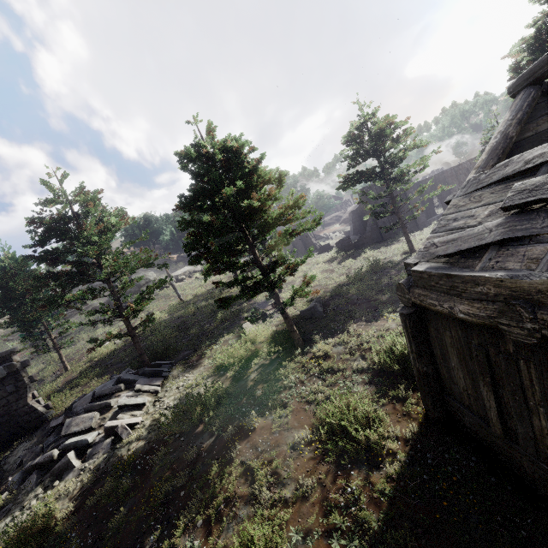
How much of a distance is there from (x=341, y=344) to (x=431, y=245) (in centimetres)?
625

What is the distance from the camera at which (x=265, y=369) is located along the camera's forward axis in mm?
10680

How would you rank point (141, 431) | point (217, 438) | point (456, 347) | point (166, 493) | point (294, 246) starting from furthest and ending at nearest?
point (294, 246)
point (141, 431)
point (217, 438)
point (166, 493)
point (456, 347)

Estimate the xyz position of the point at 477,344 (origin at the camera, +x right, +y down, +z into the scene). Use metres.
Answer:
(3.27, 1.14, 4.41)

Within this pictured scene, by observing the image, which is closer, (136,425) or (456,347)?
(456,347)

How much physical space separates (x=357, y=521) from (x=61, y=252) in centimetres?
1621

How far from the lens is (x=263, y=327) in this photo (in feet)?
49.9

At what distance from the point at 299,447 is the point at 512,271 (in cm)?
578

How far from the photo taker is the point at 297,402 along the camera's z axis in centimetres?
823

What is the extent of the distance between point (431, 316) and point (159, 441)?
9.15 metres

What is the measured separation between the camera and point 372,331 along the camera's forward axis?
10.4 meters

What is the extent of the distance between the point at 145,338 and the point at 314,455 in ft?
63.2

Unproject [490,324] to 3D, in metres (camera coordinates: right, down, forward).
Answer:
(3.04, 0.72, 3.85)

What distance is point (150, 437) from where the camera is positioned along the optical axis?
9531mm

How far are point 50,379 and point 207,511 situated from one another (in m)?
21.0

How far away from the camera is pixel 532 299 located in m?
3.23

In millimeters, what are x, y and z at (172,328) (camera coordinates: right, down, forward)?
(-8031, 4304, 21688)

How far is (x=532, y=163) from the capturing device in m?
4.25

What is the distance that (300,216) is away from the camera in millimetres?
10500

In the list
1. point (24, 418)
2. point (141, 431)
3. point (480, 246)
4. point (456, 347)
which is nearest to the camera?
point (480, 246)

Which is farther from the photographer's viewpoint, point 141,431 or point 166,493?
point 141,431

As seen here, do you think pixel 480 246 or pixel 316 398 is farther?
pixel 316 398

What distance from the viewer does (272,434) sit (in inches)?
288
